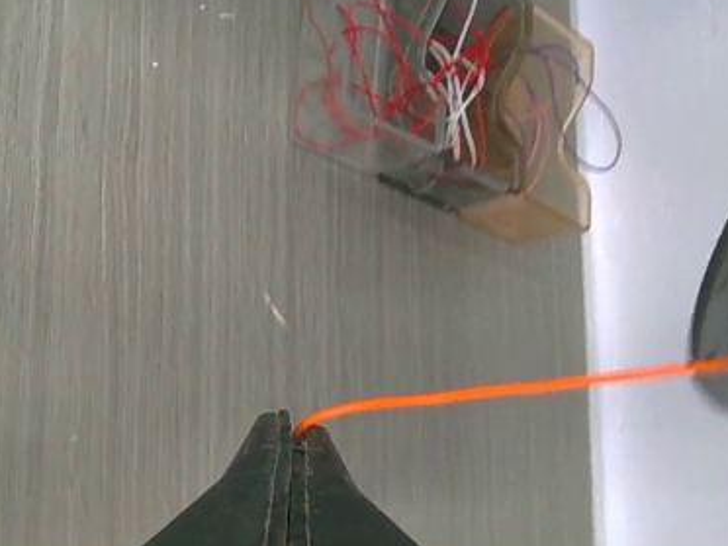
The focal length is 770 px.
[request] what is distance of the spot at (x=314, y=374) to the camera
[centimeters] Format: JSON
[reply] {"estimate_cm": 48.2}
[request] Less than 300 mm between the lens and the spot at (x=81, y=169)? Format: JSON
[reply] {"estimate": false}
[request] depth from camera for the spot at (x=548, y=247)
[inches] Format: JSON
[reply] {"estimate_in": 26.3}
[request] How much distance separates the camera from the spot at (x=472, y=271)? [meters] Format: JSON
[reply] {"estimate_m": 0.600}
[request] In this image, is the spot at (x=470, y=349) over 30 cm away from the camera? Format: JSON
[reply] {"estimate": true}
